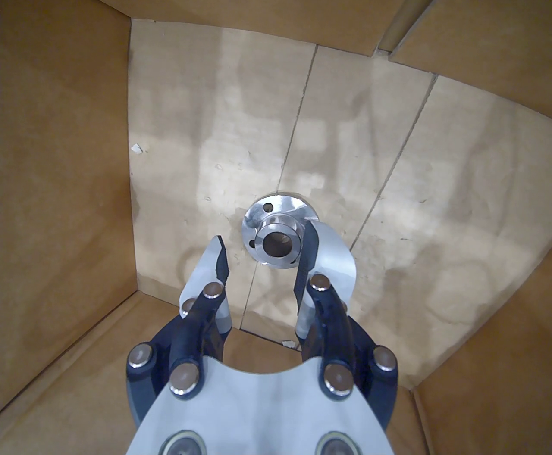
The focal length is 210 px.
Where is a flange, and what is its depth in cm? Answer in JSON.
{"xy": [273, 226], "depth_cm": 13.8}
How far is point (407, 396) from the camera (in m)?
0.186
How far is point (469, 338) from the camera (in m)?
0.154
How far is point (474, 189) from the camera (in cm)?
11.5
